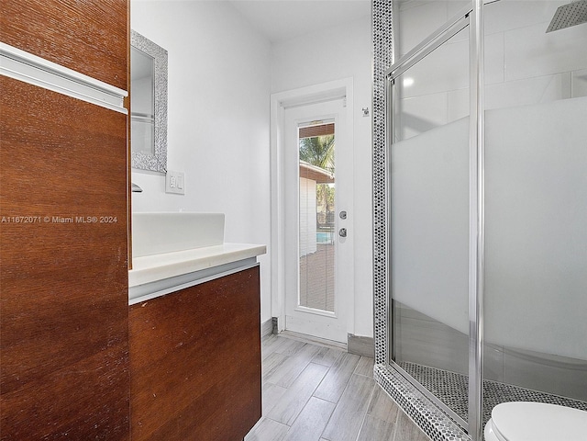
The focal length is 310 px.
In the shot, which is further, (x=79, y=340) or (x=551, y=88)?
(x=551, y=88)

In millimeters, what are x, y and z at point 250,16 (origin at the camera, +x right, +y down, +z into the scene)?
(-321, -1537, 2332)

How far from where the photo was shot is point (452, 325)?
4.93ft

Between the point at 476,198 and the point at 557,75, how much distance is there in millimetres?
897

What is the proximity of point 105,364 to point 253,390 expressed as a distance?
759 mm

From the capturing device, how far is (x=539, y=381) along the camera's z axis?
5.46ft

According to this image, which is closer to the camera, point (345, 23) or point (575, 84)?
point (575, 84)

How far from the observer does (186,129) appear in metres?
1.85

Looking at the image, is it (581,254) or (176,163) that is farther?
(176,163)

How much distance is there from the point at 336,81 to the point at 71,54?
206 centimetres

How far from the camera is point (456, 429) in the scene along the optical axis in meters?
1.39

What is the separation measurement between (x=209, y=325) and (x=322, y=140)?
75.4 inches

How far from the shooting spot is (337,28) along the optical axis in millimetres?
2412

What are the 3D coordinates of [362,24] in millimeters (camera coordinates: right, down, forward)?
(519, -1467, 2320)

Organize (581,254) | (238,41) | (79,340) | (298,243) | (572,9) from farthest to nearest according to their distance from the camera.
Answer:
(298,243), (238,41), (572,9), (581,254), (79,340)

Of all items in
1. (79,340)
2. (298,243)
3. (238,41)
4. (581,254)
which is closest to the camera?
(79,340)

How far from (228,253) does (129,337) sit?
419mm

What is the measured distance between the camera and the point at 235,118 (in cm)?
228

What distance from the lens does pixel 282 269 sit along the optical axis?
2738 millimetres

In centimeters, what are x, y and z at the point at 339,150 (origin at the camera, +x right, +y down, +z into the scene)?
(37, -57, 251)

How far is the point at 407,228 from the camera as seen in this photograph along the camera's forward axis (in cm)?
179

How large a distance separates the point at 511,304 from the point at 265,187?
74.0 inches

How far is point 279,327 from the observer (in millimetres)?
2715
